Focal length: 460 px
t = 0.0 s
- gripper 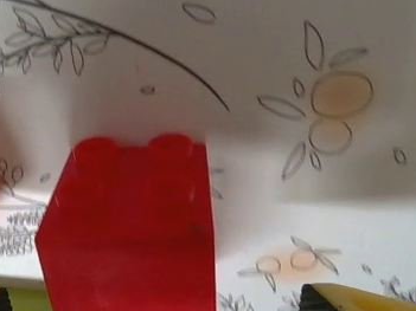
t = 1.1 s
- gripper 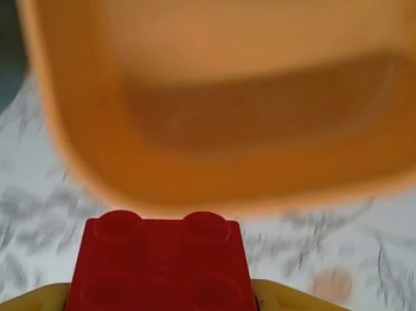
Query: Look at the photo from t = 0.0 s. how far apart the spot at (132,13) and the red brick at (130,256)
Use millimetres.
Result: 47
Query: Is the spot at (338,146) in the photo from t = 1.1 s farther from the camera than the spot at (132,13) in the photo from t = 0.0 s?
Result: yes
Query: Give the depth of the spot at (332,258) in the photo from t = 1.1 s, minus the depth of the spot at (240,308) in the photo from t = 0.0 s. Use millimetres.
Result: 107
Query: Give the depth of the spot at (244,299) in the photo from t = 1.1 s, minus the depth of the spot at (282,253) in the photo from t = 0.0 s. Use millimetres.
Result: -48
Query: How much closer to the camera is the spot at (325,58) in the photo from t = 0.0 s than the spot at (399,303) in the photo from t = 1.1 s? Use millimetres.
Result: 144
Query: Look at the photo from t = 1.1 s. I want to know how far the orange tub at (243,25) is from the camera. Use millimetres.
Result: 224
